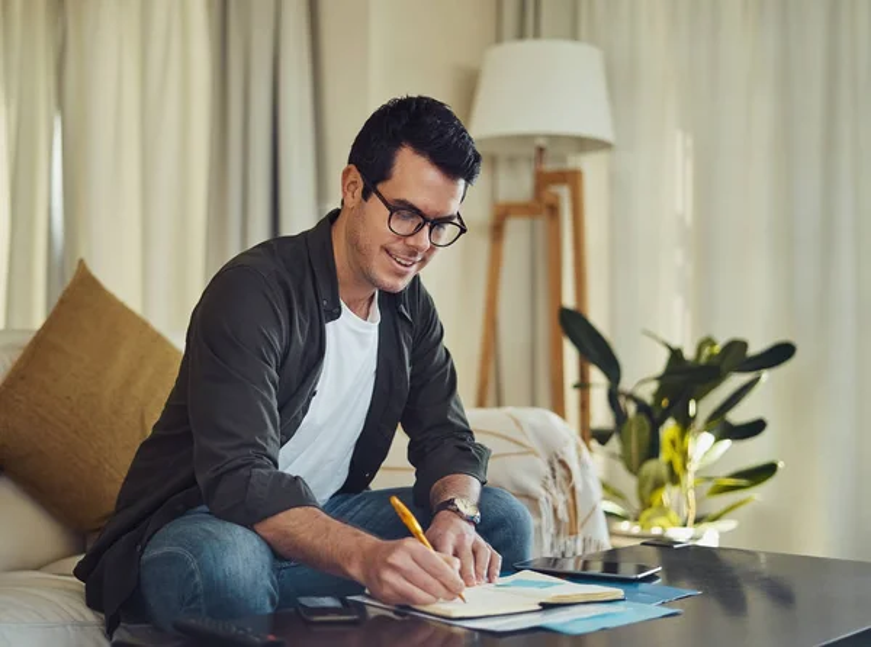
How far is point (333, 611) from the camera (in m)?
1.675
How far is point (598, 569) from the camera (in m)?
1.926
